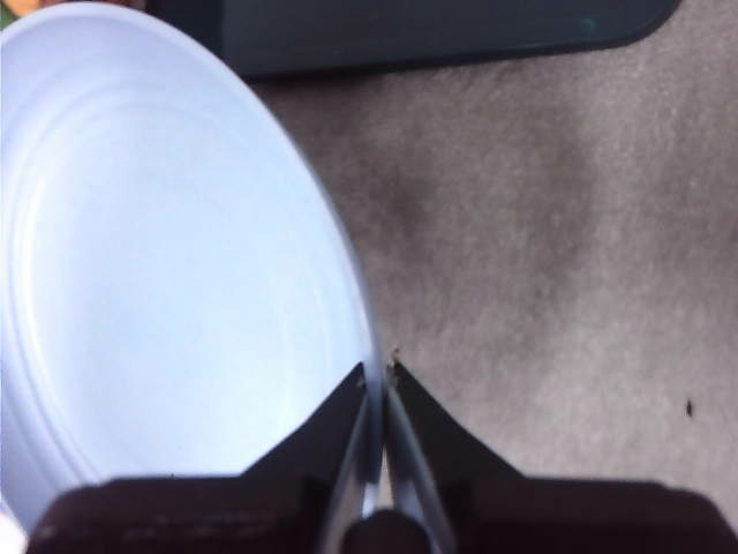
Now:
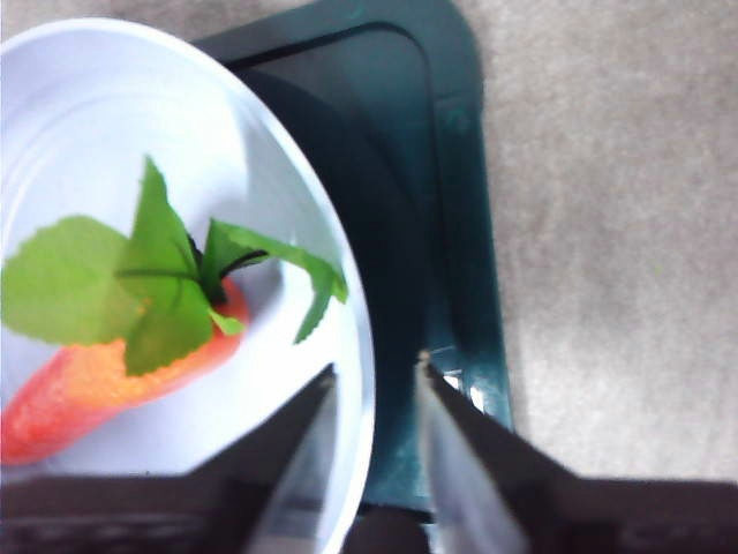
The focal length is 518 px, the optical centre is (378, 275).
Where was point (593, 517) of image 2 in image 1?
on the gripper
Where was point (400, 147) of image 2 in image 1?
out of view
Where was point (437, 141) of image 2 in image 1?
out of view
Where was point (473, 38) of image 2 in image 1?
out of view
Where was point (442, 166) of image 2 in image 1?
out of view
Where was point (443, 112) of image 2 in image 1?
out of view
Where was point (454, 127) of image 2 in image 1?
out of view
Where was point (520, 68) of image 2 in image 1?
out of view
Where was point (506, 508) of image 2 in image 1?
on the gripper
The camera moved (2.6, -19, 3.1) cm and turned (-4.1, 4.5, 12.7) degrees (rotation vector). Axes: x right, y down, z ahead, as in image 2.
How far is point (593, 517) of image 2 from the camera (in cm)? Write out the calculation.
In image 1: it moves with the camera, so can't triangulate
Estimated depth: about 5.3 cm
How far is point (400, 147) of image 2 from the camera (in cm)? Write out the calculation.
In image 1: out of view, so can't triangulate
Estimated depth: about 14.2 cm
